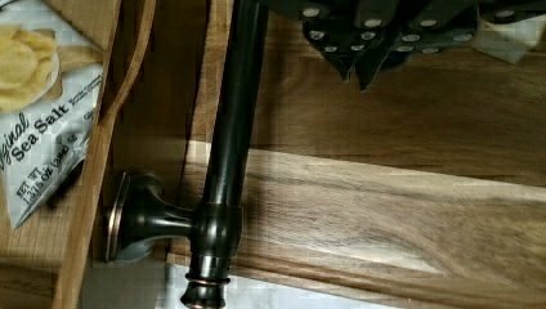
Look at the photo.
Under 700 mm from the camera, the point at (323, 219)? Yes
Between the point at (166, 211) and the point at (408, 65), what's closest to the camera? point at (166, 211)
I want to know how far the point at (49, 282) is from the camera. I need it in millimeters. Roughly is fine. 258
